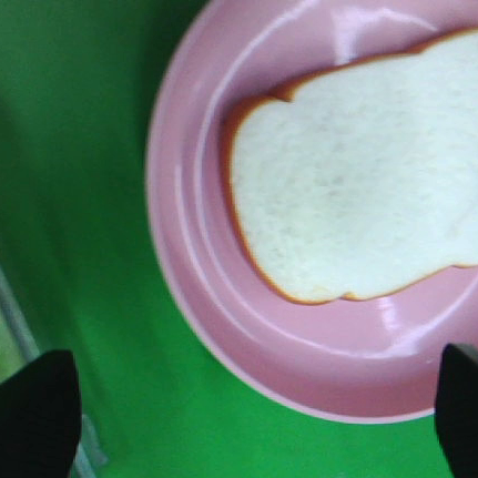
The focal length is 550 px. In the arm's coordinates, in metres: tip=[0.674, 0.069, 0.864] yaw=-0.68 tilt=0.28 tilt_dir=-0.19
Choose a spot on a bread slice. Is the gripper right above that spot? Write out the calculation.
Bread slice: pixel (368, 183)
Going straight down, the gripper lands at: (187, 260)
Gap right in the picture ~ 0.074 m
Gap up in the picture ~ 0.031 m
Picture right, in the arm's axes = (cos(yaw), sin(yaw)) = (cos(-0.68), sin(-0.68)) = (0.778, -0.629)
Picture up, in the arm's axes = (-sin(yaw), cos(yaw)) = (0.629, 0.778)
Move = gap right * picture right + gap up * picture up = 0.074 * (0.778, -0.629) + 0.031 * (0.629, 0.778) = (0.077, -0.022) m
Target = tip + move = (0.674, 0.069) + (0.077, -0.022) = (0.751, 0.047) m
Length of the move = sqrt(0.077**2 + (-0.022)**2) = 0.080 m
Lined up (within 0.02 m)? 0.080 >= 0.02, so no
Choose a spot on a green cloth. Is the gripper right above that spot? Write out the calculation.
Green cloth: pixel (36, 88)
Going straight down, the gripper lands at: (187, 260)
Gap right in the picture ~ -0.056 m
Gap up in the picture ~ 0.066 m
Picture right, in the arm's axes = (cos(yaw), sin(yaw)) = (cos(-0.68), sin(-0.68)) = (0.778, -0.629)
Picture up, in the arm's axes = (-sin(yaw), cos(yaw)) = (0.629, 0.778)
Move = gap right * picture right + gap up * picture up = -0.056 * (0.778, -0.629) + 0.066 * (0.629, 0.778) = (-0.002, 0.087) m
Target = tip + move = (0.674, 0.069) + (-0.002, 0.087) = (0.672, 0.156) m
Length of the move = sqrt((-0.002)**2 + 0.087**2) = 0.087 m
Lined up (within 0.02 m)? 0.087 >= 0.02, so no
